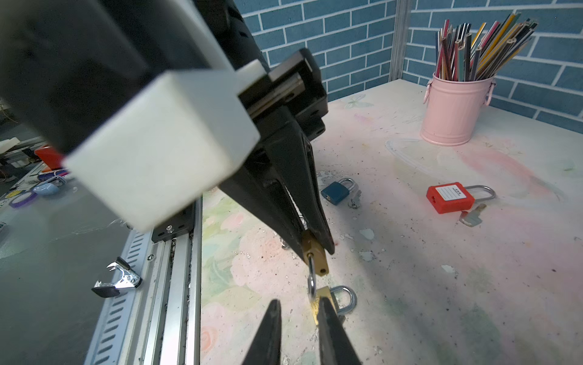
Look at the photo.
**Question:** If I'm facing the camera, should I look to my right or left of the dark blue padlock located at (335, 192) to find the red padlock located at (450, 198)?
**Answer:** Left.

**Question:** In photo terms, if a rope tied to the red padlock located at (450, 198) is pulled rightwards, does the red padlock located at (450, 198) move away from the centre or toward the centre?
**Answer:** Away from the centre.

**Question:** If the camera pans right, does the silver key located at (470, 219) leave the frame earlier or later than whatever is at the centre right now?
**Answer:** Later.

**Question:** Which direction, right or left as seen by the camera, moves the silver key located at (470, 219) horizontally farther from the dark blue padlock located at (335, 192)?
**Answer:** Right.

